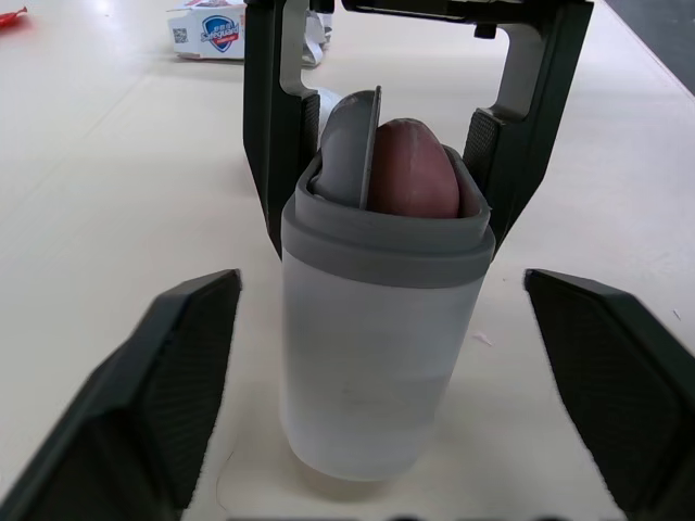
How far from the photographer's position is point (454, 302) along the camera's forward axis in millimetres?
86

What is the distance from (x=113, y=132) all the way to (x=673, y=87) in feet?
1.256

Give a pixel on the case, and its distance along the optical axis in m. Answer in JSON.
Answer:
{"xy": [375, 358], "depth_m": 0.089}

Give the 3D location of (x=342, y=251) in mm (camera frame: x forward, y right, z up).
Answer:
(79, -1, 2)

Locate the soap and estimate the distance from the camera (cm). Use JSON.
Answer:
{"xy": [412, 168], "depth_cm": 8.4}

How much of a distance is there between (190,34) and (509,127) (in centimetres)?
31.3

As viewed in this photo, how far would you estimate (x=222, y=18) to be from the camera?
321 mm

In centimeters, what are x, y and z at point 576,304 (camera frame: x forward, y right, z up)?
(8.0, 4.3, -0.8)

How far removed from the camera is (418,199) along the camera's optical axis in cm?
8.4

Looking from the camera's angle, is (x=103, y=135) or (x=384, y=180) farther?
(x=103, y=135)

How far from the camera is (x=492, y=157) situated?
11.0 centimetres

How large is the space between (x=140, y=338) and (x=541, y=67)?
0.102 m

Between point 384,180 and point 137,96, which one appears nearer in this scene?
point 384,180

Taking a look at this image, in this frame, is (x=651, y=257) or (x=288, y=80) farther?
(x=651, y=257)

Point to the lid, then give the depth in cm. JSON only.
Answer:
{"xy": [350, 148], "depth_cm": 8.3}

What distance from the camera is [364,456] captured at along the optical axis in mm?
104

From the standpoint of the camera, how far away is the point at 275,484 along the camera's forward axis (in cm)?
11.9

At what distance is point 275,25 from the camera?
9.7 centimetres

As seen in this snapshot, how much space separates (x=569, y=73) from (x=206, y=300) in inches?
3.84

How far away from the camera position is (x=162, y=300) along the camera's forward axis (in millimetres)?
76
